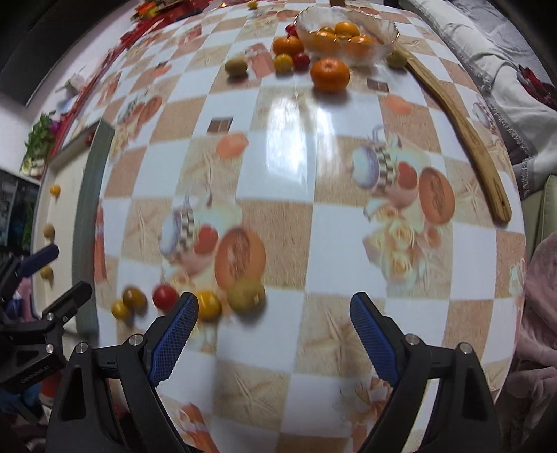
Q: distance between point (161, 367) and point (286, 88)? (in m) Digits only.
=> 0.244
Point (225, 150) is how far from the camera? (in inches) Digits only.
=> 7.1
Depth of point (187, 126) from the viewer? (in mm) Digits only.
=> 196
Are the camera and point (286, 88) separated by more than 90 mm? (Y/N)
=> Y.
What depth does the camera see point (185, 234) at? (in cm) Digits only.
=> 17.4
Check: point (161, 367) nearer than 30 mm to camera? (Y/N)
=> N.
